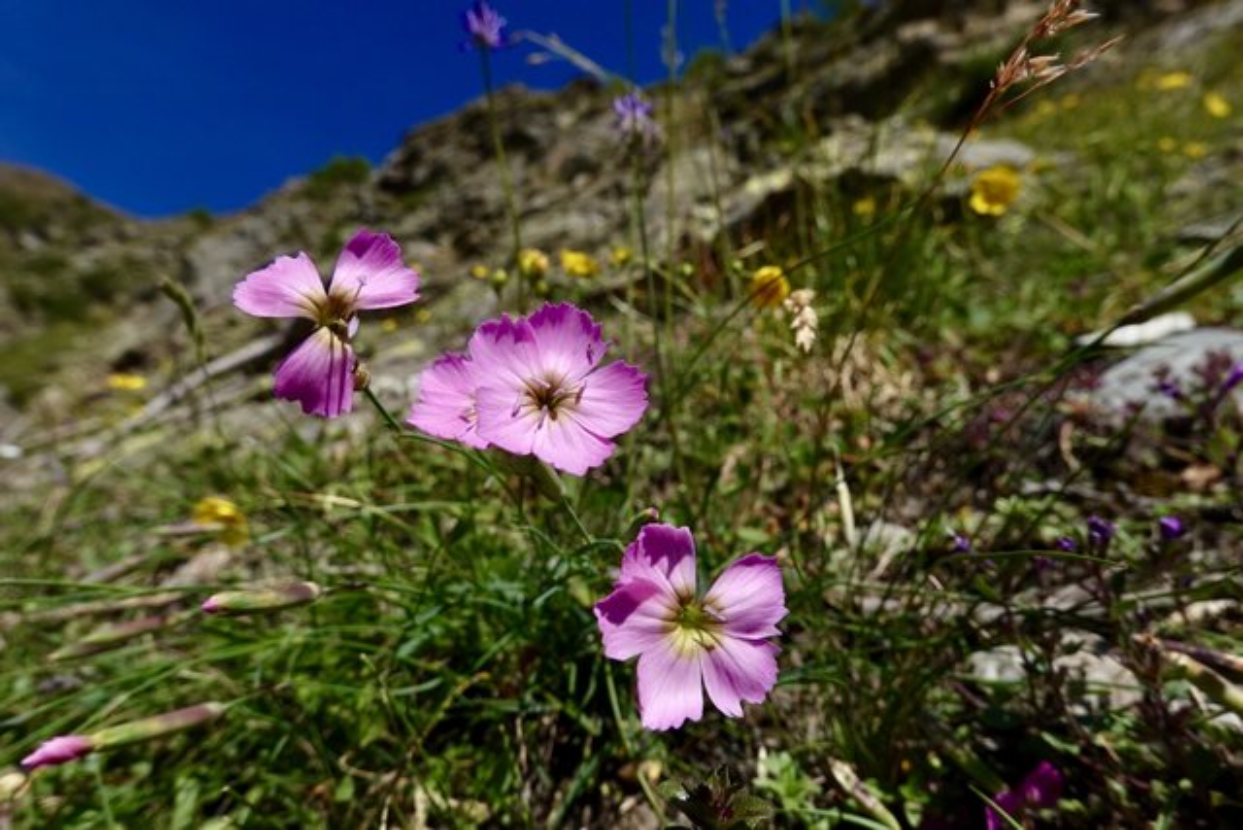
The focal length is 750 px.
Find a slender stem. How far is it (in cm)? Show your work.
Pixel: (503, 173)
Edges: (482, 47), (525, 310)
Size in pixels = √((525 - 482)² + (310 - 47)²) = 266 px
Real size ≈ 7.2 cm
Distance = focal length × real size / size in pixels = 750 × 7.2 / 266 = 20.3 cm
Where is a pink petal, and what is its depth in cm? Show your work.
Pixel: (447, 401)
Edges: (441, 356), (453, 440)
Size in pixels = √((453 - 441)² + (440 - 356)²) = 85 px
Real size ≈ 1.5 cm
Distance = focal length × real size / size in pixels = 750 × 1.5 / 85 = 13.2 cm
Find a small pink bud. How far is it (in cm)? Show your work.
Pixel: (263, 599)
Edges: (201, 607), (323, 589)
Size in pixels = √((323 - 201)² + (607 - 589)²) = 123 px
Real size ≈ 2.4 cm
Distance = focal length × real size / size in pixels = 750 × 2.4 / 123 = 14.6 cm
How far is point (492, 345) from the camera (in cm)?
12.8
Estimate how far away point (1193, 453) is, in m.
0.24
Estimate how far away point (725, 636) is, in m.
0.12
